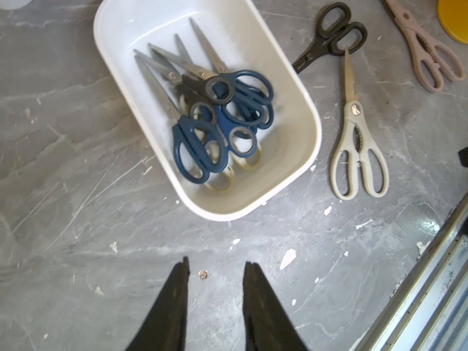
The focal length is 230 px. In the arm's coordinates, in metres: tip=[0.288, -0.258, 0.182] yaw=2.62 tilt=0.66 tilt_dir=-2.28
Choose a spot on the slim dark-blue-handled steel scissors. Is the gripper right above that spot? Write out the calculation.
Slim dark-blue-handled steel scissors: at (185, 139)
Spot straight below the gripper: (191, 222)
Gap right in the picture: about -0.009 m
Gap up in the picture: about 0.087 m
Picture right, in the arm's axes = (cos(yaw), sin(yaw)) = (cos(2.62), sin(2.62)) = (-0.867, 0.498)
Picture up, in the arm's axes = (-sin(yaw), cos(yaw)) = (-0.498, -0.867)
Move = gap right * picture right + gap up * picture up = -0.009 * (-0.867, 0.498) + 0.087 * (-0.498, -0.867) = (-0.036, -0.080) m
Target = tip + move = (0.288, -0.258) + (-0.036, -0.080) = (0.252, -0.338) m
Distance to move = sqrt((-0.036)^2 + (-0.080)^2) = 0.088 m
Lined up (within 0.02 m)? 0.088 >= 0.02, so no
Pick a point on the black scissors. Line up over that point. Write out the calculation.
Black scissors: at (324, 46)
Spot straight below the gripper: (191, 222)
Gap right in the picture: about 0.184 m
Gap up in the picture: about 0.221 m
Picture right, in the arm's axes = (cos(yaw), sin(yaw)) = (cos(2.62), sin(2.62)) = (-0.867, 0.498)
Picture up, in the arm's axes = (-sin(yaw), cos(yaw)) = (-0.498, -0.867)
Move = gap right * picture right + gap up * picture up = 0.184 * (-0.867, 0.498) + 0.221 * (-0.498, -0.867) = (-0.270, -0.100) m
Target = tip + move = (0.288, -0.258) + (-0.270, -0.100) = (0.018, -0.358) m
Distance to move = sqrt((-0.270)^2 + (-0.100)^2) = 0.288 m
Lined up before the move (within 0.02 m)? 0.288 >= 0.02, so no
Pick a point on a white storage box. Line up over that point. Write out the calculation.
White storage box: at (144, 12)
Spot straight below the gripper: (191, 222)
Gap right in the picture: about -0.058 m
Gap up in the picture: about 0.226 m
Picture right, in the arm's axes = (cos(yaw), sin(yaw)) = (cos(2.62), sin(2.62)) = (-0.867, 0.498)
Picture up, in the arm's axes = (-sin(yaw), cos(yaw)) = (-0.498, -0.867)
Move = gap right * picture right + gap up * picture up = -0.058 * (-0.867, 0.498) + 0.226 * (-0.498, -0.867) = (-0.062, -0.225) m
Target = tip + move = (0.288, -0.258) + (-0.062, -0.225) = (0.226, -0.483) m
Distance to move = sqrt((-0.062)^2 + (-0.225)^2) = 0.233 m
Lined up before the move (within 0.02 m)? 0.233 >= 0.02, so no
